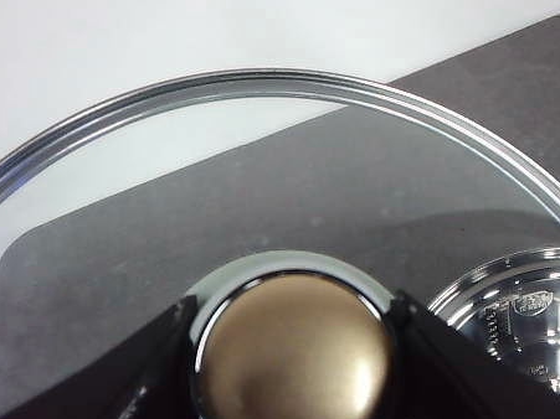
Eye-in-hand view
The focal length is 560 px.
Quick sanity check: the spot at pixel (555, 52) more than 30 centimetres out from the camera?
Yes

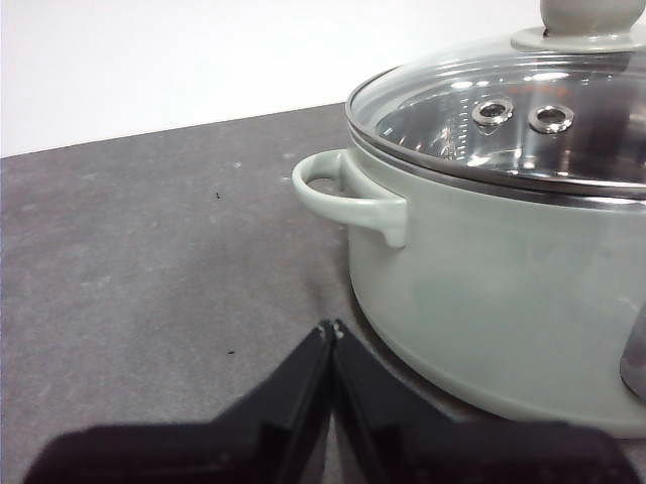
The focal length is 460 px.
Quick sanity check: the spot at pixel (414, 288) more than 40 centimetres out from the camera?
No

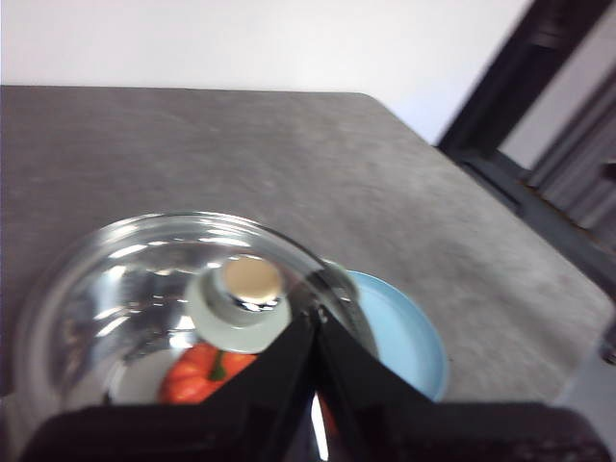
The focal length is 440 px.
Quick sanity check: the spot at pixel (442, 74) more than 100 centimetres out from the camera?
Yes

